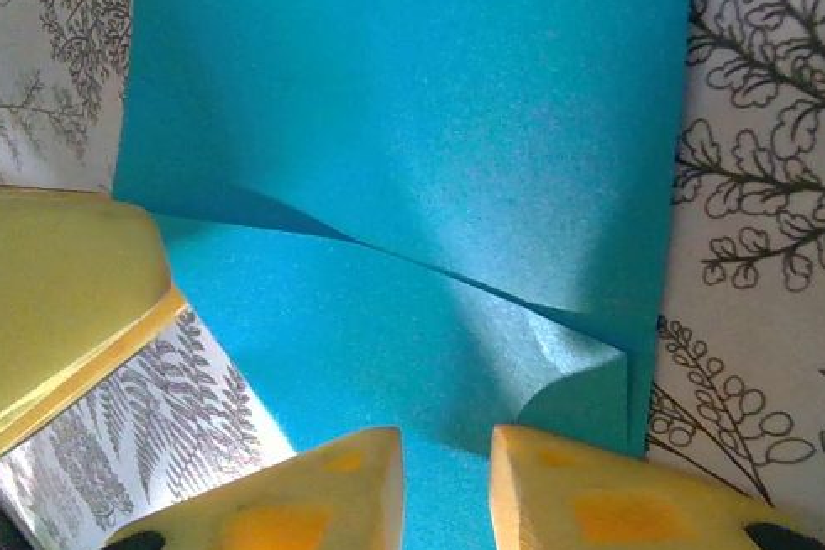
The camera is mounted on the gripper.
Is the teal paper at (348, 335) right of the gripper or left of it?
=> left
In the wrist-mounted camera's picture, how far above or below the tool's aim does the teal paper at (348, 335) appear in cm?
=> 0.9 up
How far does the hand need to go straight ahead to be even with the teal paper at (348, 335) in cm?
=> 1.7
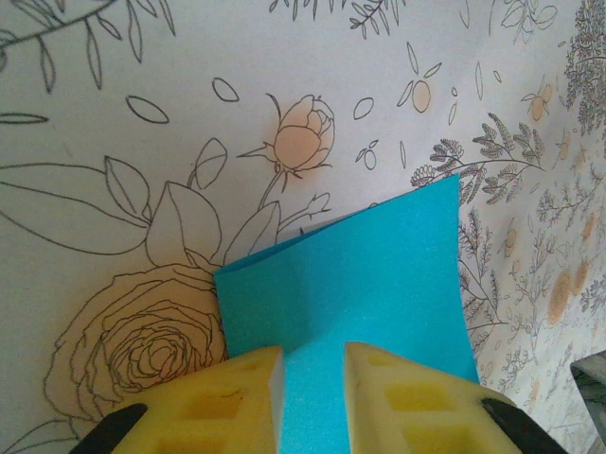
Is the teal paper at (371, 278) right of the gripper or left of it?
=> right
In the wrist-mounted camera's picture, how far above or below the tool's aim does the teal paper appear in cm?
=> 1.0 up
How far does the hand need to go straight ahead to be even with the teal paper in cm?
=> 2.4
